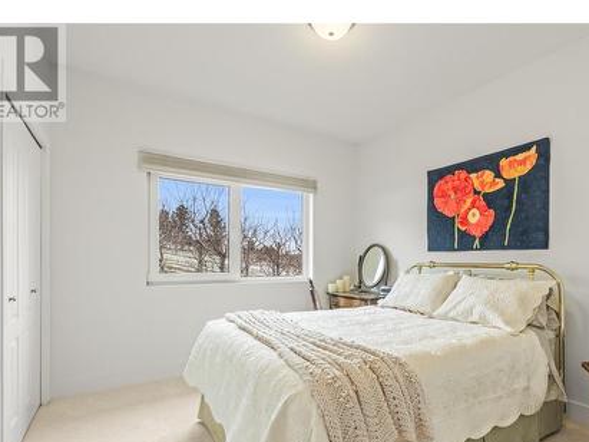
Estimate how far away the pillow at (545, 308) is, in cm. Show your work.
Endpoints: (555, 285), (534, 327)
Physical size: about 32.0 cm
Size in the image = sqrt((555 - 534)^2 + (327 - 285)^2) = 47 px
Focal length: about 340 px
Distance = focal length * physical size / size in the image = 340 * 32.0 / 47 = 231.5 cm
